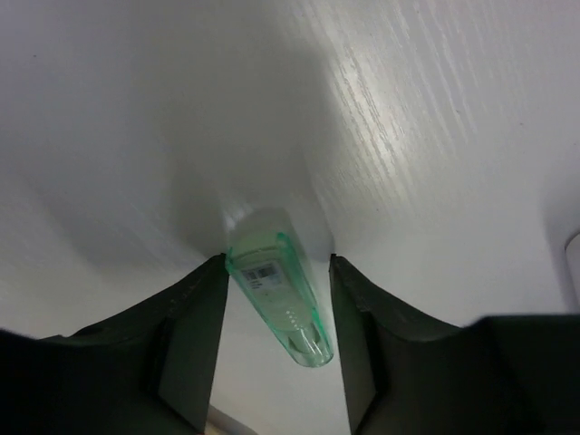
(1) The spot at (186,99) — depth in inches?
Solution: 4.4 inches
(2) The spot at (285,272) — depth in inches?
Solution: 5.4 inches
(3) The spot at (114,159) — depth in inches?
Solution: 4.8 inches
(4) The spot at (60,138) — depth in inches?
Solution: 4.5 inches
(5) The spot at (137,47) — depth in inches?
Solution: 4.1 inches
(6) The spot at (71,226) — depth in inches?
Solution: 5.3 inches
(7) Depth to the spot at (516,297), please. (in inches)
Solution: 7.2 inches
